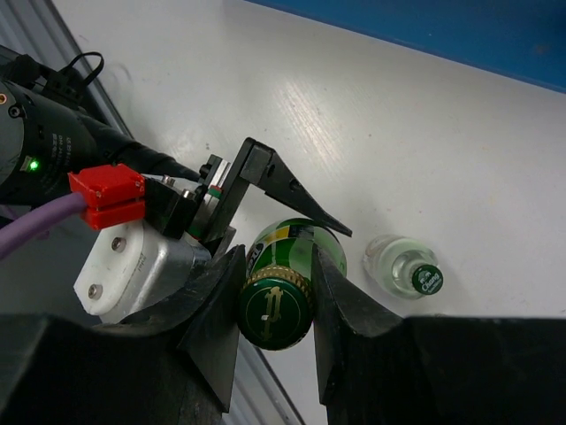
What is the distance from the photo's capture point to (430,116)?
46.9 cm

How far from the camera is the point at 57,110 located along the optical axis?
0.173 meters

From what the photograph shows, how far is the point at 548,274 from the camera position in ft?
1.501

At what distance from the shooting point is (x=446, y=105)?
1.535ft

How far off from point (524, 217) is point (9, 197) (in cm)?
53.6

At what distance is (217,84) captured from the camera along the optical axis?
0.485 meters

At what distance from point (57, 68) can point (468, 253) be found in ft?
2.073

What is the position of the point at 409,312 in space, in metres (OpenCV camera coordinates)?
(0.162, 0.137, 0.466)

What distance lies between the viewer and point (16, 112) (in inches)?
5.71

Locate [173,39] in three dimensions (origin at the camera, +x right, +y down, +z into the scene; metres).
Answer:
(-0.165, -0.244, 0.490)

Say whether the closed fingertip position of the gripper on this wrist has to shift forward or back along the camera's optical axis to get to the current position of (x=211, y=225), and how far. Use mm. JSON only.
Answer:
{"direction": "forward", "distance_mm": 38}

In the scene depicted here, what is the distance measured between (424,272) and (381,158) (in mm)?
211

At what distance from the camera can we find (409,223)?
0.468m

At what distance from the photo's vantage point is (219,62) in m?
0.486

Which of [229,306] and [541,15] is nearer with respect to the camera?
[229,306]

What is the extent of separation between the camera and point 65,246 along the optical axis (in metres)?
0.498

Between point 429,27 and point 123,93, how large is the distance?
1.424 ft

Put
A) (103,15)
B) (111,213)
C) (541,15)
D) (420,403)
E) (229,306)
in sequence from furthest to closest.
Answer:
1. (103,15)
2. (541,15)
3. (111,213)
4. (229,306)
5. (420,403)

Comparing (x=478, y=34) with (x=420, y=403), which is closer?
(x=420, y=403)

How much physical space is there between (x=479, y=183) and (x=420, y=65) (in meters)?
0.179

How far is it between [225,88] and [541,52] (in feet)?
1.393

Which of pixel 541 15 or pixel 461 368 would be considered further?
pixel 541 15

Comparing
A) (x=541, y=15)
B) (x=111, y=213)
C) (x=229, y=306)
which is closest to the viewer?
(x=229, y=306)

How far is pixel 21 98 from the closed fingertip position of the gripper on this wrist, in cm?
13.0

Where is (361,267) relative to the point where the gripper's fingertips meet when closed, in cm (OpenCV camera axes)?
(10.2, 5.9, 32.2)

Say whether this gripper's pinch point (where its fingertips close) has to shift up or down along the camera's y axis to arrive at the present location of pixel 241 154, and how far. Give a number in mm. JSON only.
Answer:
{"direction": "up", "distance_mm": 49}

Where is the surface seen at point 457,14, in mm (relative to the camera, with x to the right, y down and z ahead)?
(225, -263, 461)
